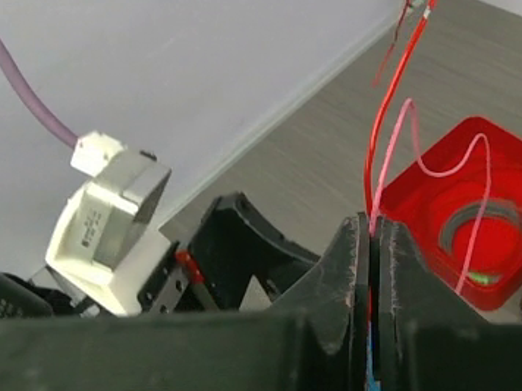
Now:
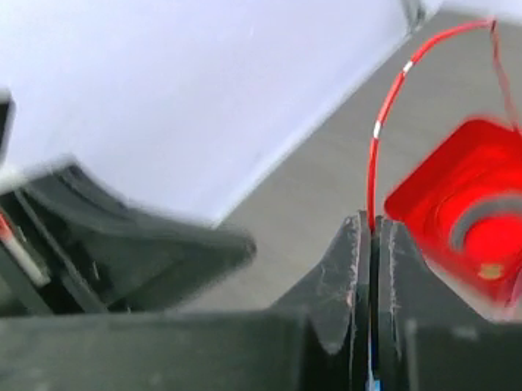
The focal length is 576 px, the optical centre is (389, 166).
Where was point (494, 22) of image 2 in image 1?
[498, 14]
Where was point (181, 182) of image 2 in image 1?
[163, 143]
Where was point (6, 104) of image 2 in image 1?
moved
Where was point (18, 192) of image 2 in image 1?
moved
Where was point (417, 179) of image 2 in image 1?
[412, 173]
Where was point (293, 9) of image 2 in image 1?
out of view
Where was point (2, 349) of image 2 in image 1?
on the gripper
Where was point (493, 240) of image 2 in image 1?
[481, 243]
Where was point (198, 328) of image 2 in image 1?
on the gripper
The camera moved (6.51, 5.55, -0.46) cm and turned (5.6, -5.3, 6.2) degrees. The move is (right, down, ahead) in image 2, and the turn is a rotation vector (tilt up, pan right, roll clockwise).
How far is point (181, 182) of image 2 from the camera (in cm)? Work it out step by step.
Same point in image 1: (163, 143)
Lens distortion: small
Without the rotation = (163, 143) rotated by (-5.6, 5.3, -6.2) degrees = (224, 220)
Parallax in x = 224 - 181 = 43 px
Pixels from centre = 224 - 389 = -165 px
Depth = (focal length · move right - pixels from centre · move ahead) / parallax = (576 · 6.51 - (-165) · (-0.46)) / 43 = (3749.76 - 75.9) / 43 = 3673.86 / 43 = 85.4 cm
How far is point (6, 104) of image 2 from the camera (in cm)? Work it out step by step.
Same point in image 1: it moved, so can't triangulate
Estimated depth ≈ 31.1 cm
